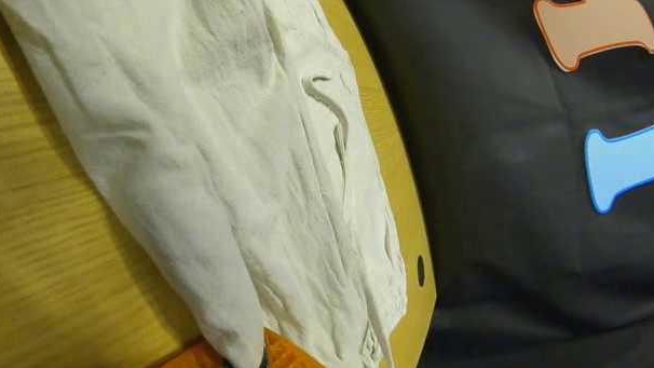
Depth estimate for the spot at pixel x=148, y=341, please. Answer: 9.9 cm
Does the spot at pixel x=451, y=353 appear deeper in the image than the spot at pixel x=98, y=181? Answer: yep
what is distance of the spot at pixel x=253, y=119 to the camera Answer: 16.9 cm
Identify whichever of the spot at pixel x=420, y=128 and the spot at pixel x=394, y=310 lies farther from the camera. Answer: the spot at pixel x=420, y=128
